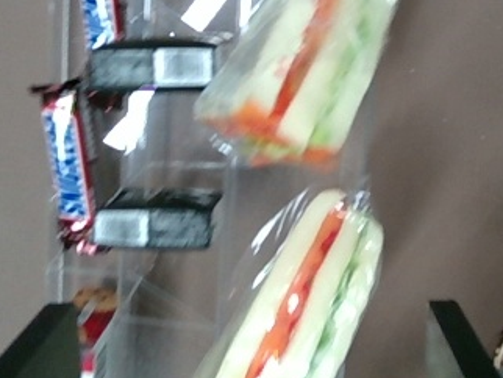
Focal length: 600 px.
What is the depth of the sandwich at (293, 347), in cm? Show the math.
Real size ~ 5.2 cm
Edge pixels: (242, 320), (337, 370)
Size in pixels = sqrt((337 - 242)**2 + (370 - 320)**2) = 107 px
Distance from the camera = focal length * real size / size in pixels = 600 * 5.2 / 107 = 29.2 cm
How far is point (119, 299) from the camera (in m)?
0.482
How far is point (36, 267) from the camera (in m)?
0.523
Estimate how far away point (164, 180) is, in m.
0.496
